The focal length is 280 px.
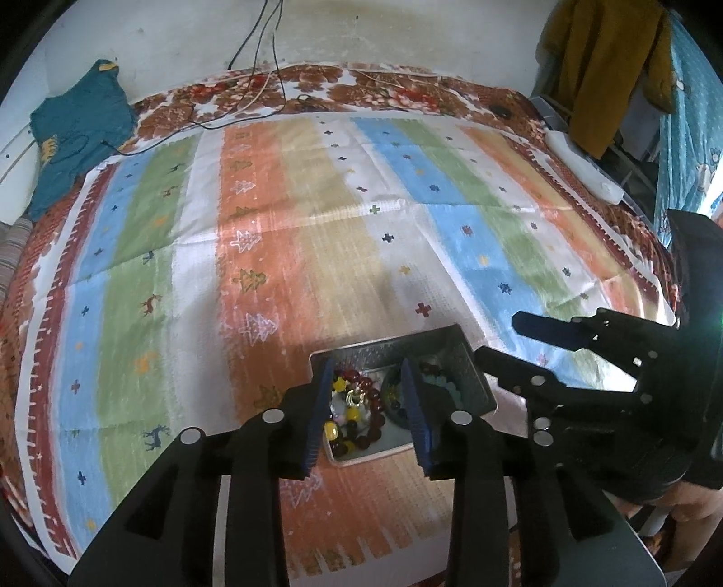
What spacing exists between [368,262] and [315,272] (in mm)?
71

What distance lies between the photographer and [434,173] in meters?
0.505

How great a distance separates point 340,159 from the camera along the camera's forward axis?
48.0cm

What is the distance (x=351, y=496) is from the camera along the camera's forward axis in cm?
19.8

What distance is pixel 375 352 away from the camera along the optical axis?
9.64 inches

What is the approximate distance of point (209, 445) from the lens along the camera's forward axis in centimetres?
6.5

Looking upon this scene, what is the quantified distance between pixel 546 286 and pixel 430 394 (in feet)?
1.338

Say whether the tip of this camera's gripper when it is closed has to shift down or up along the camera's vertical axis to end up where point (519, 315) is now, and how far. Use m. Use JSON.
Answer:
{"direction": "up", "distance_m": 0.022}

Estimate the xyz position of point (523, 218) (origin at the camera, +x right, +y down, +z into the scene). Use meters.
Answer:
(0.321, -0.161, 0.485)

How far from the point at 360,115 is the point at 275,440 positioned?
0.767m

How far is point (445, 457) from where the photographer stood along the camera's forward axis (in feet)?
0.219

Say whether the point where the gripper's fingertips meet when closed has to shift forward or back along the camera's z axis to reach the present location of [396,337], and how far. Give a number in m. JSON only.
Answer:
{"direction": "forward", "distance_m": 0.104}

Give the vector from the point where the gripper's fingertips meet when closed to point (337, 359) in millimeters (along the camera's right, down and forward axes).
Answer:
(-24, 18, 103)

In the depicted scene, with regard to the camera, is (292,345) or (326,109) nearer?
(292,345)

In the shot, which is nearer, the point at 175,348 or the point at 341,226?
the point at 175,348

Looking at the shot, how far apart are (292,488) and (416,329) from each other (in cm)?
21.6

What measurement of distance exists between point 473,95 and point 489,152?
0.449 meters

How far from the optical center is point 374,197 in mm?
423

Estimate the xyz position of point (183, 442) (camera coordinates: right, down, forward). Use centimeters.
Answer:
(-5.5, 4.3, 6.2)

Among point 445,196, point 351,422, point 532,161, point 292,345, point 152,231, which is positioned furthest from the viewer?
point 532,161

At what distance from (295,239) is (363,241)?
3.64 inches

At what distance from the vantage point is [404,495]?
0.200m

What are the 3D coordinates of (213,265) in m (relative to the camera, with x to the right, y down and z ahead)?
(-0.193, -0.041, 0.312)

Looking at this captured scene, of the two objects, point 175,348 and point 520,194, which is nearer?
point 175,348

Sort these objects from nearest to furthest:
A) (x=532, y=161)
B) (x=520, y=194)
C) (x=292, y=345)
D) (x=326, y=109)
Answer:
(x=292, y=345) < (x=520, y=194) < (x=326, y=109) < (x=532, y=161)

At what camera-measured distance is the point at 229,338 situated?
261 mm

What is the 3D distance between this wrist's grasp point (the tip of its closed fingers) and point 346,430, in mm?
138
